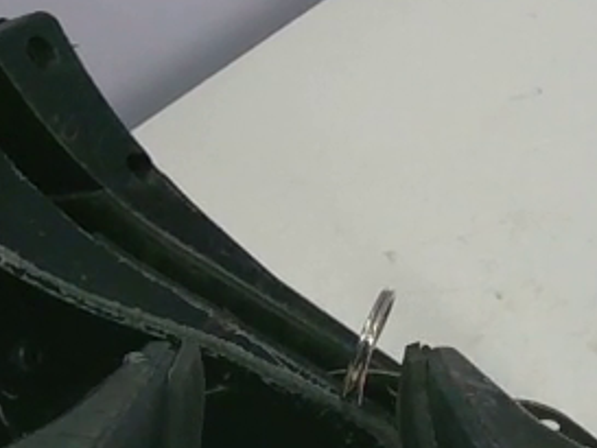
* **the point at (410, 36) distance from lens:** 685 mm
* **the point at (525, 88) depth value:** 626 mm
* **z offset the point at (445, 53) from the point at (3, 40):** 466 mm
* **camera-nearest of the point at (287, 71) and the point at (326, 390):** the point at (326, 390)
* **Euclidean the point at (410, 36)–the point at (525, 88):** 102 mm
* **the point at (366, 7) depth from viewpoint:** 718 mm
